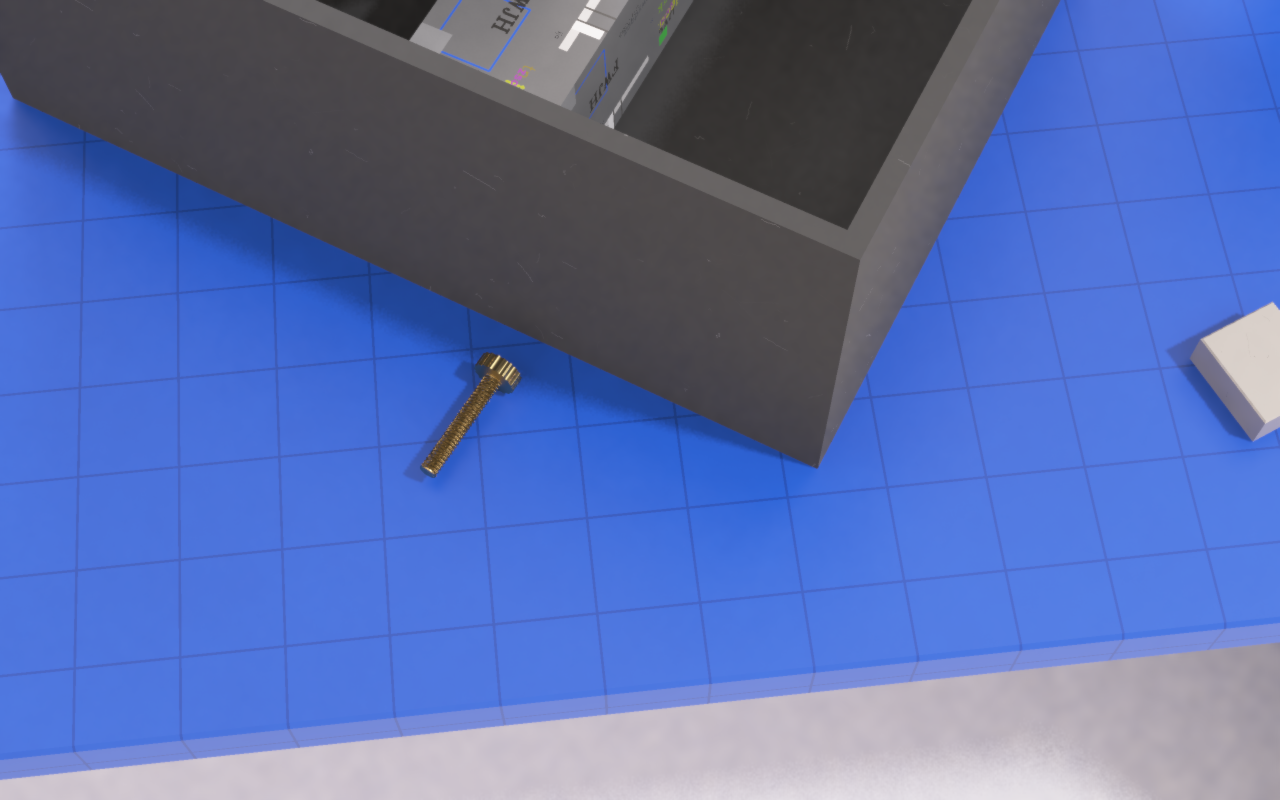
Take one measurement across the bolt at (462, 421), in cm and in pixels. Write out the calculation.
Actual size ~ 5.8 cm
Endpoints: (426, 474), (506, 360)
Size in pixels = sqrt((506 - 426)**2 + (474 - 360)**2) = 139 px
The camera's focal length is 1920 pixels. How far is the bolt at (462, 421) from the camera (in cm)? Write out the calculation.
Distance = focal length * actual size / size in pixels = 1920 * 5.8 / 139 = 80.1 cm
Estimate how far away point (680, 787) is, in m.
1.631
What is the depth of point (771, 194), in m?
0.841
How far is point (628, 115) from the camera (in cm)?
85.9
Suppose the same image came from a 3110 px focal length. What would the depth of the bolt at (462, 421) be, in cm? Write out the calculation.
Distance = focal length * actual size / size in pixels = 3110 * 5.8 / 139 = 129.8 cm
